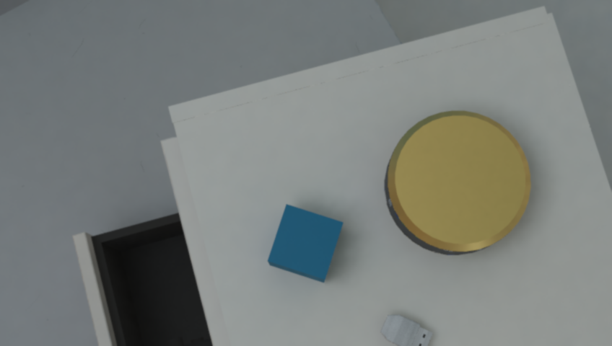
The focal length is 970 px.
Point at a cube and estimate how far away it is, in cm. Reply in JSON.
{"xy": [304, 243], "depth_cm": 56.5}
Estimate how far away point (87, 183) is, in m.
1.031
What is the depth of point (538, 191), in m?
0.605
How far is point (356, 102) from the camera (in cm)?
61.5
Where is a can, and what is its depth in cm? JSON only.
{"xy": [457, 182], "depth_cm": 57.1}
